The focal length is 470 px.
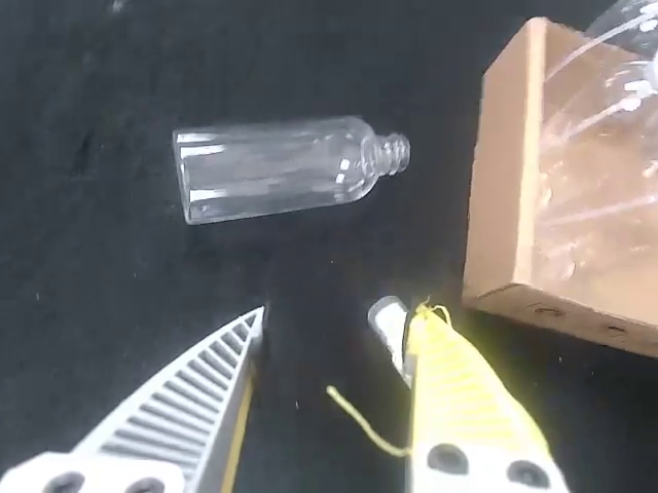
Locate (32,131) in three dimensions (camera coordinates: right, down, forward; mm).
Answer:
(-143, -54, 234)

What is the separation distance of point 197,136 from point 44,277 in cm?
9.5

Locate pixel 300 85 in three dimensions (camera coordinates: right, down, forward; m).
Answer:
(-0.010, -0.090, 0.271)

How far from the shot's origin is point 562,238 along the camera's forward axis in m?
0.267

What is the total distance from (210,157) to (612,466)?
24.9 cm

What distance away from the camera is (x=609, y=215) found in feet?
0.917

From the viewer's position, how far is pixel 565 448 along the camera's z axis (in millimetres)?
233

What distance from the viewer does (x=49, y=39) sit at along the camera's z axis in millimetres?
253

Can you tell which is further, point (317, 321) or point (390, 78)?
point (390, 78)

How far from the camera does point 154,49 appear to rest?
26.2cm

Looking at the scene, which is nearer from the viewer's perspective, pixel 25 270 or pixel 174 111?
pixel 25 270

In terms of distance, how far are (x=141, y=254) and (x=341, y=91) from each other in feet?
0.477

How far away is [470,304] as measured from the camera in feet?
0.798

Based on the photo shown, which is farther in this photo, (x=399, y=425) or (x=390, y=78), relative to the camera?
(x=390, y=78)

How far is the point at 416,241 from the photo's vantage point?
0.252 metres

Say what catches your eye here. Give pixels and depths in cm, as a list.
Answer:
- cardboard box (514, 194): 21.9 cm

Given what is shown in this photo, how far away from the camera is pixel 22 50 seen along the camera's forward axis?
0.248 m

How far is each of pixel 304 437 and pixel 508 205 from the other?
0.143 metres
